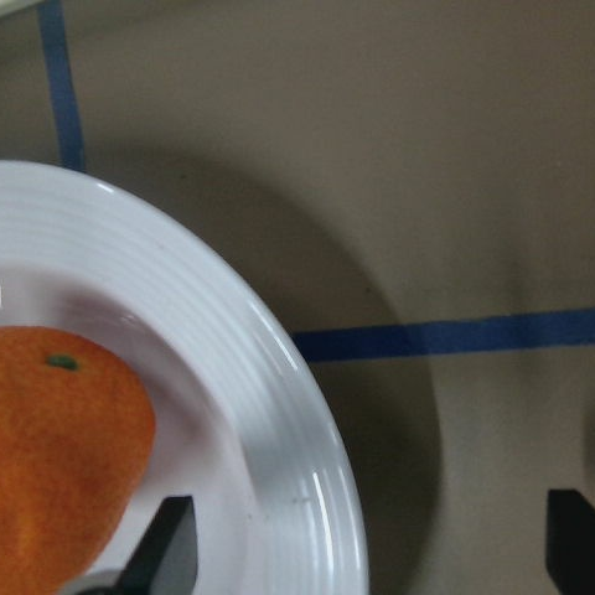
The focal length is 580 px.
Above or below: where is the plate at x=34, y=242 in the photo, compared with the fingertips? Above
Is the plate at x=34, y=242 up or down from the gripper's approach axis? Up
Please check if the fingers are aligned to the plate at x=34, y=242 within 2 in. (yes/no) No
